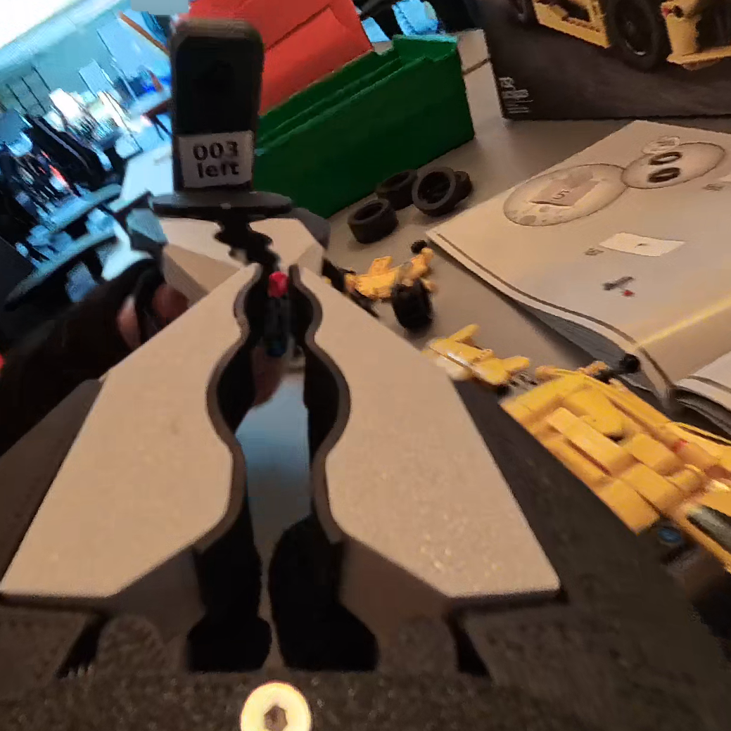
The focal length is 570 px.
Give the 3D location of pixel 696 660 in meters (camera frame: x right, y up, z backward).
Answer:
(0.033, -0.030, -0.065)

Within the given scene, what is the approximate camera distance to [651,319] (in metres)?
0.283

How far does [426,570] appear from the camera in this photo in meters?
0.069

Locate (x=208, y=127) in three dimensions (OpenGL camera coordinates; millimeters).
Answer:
(-81, 122, -273)

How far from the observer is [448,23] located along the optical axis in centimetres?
112.4

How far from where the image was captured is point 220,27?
0.243 m

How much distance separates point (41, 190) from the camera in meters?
4.253

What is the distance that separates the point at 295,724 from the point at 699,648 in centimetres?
4.3

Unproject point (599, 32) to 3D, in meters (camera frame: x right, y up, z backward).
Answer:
(0.182, 0.269, -0.468)

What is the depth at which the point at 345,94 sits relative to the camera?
732mm

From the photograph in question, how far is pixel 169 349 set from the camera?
0.099 metres

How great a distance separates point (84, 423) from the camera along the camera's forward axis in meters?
0.082

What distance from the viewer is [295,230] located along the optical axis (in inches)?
9.46
